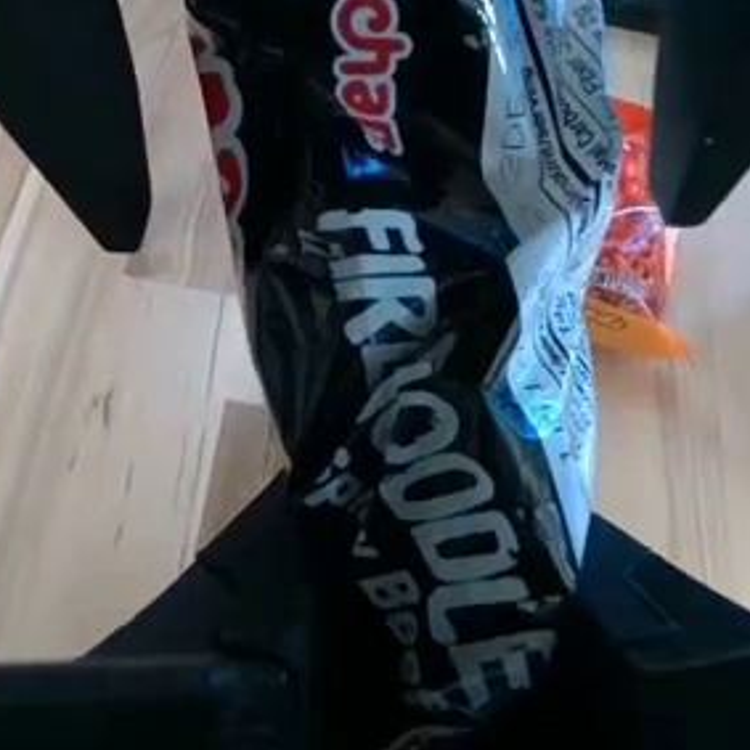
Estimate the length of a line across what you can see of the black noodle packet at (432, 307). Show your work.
Physical span ≈ 3.3 cm
Edge pixels: (253, 342), (586, 278)
Span in the image = √((586 - 253)² + (342 - 278)²) = 339 px
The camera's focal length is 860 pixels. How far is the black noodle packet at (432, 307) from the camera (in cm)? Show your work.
Distance = focal length · physical span / span in the image = 860 · 3.3 / 339 = 8.4 cm
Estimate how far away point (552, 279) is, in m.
0.079
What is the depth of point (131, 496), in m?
0.264
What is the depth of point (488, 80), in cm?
7.8
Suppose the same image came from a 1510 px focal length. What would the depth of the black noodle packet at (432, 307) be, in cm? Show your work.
Distance = focal length · physical span / span in the image = 1510 · 3.3 / 339 = 14.7 cm
